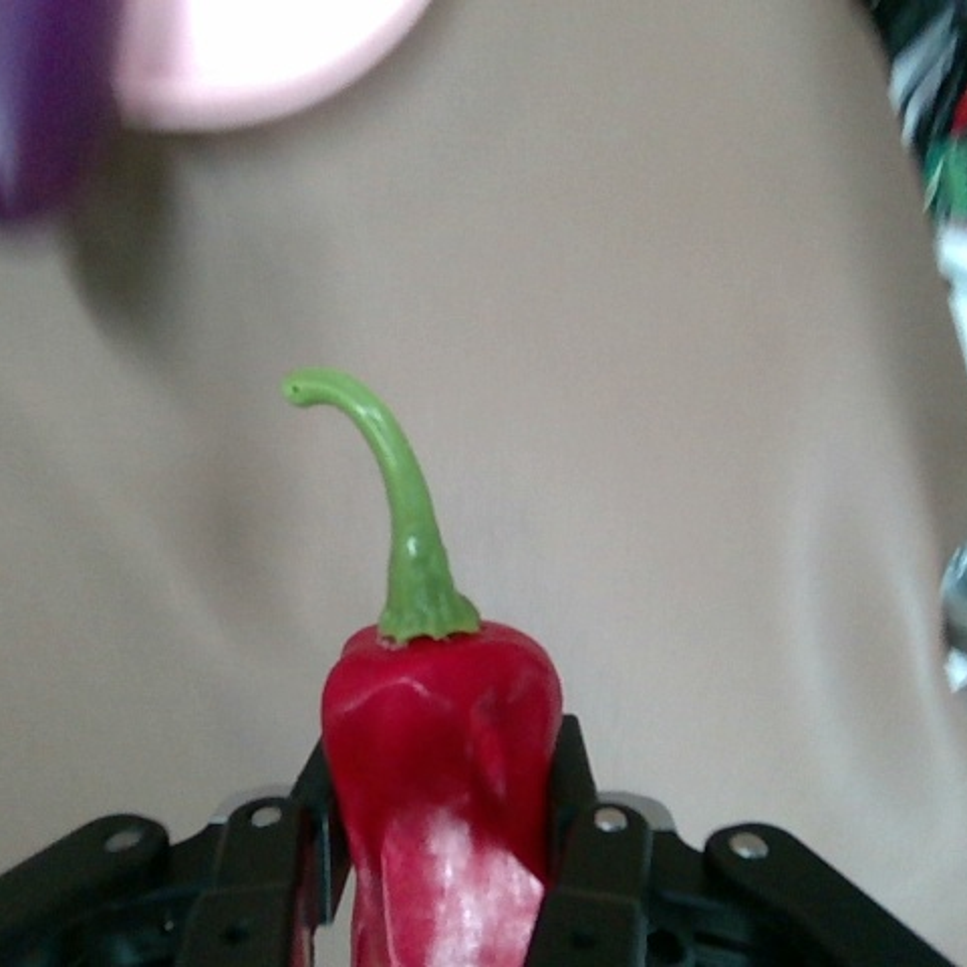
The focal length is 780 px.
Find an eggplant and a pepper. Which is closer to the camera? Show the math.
Eggplant: at (25, 101), depth ≈ 20.0 cm
Pepper: at (442, 776), depth ≈ 11.7 cm
Compare the depths: 11.7 < 20.0
Answer: pepper
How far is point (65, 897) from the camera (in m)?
0.096
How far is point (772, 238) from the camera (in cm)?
32.1
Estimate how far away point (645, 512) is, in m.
0.336
